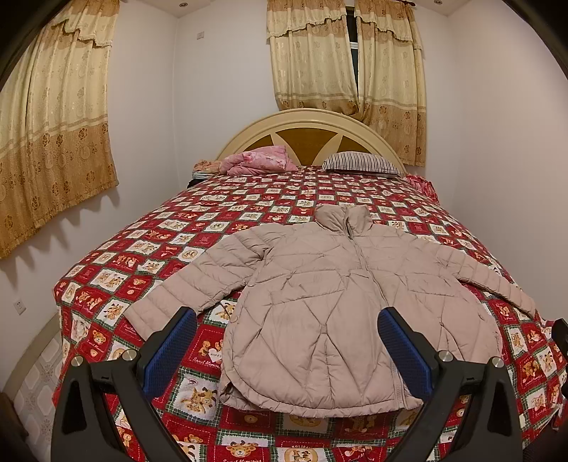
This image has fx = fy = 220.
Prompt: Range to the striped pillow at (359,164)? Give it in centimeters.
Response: approximately 152.5 cm

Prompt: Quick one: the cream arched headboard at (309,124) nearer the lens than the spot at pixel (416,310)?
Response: no

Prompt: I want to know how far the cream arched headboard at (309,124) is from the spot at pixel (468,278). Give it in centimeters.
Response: approximately 178.9 cm

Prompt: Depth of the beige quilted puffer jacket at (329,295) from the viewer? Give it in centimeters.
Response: approximately 35.7 cm

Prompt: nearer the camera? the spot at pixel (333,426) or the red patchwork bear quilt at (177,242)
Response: the spot at pixel (333,426)

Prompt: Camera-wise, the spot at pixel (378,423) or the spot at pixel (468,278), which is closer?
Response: the spot at pixel (378,423)

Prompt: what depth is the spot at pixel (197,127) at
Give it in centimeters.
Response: approximately 195.9 cm

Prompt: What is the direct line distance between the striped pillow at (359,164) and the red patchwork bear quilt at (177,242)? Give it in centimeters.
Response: approximately 139.2 cm

